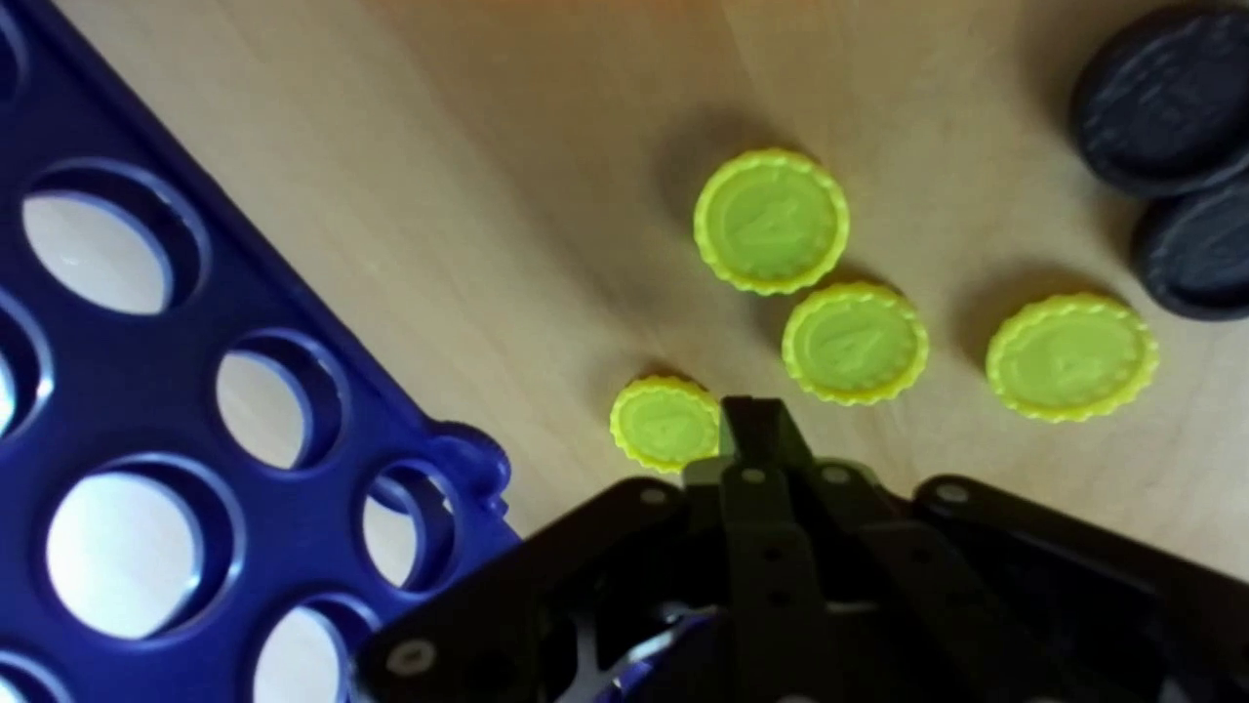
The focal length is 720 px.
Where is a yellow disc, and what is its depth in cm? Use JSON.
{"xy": [769, 211], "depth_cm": 14.7}
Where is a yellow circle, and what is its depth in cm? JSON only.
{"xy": [856, 335], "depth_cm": 15.9}
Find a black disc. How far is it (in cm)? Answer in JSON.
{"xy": [1190, 242], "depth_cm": 13.3}
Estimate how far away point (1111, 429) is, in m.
0.17
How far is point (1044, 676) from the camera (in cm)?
7.3
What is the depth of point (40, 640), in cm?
8.8
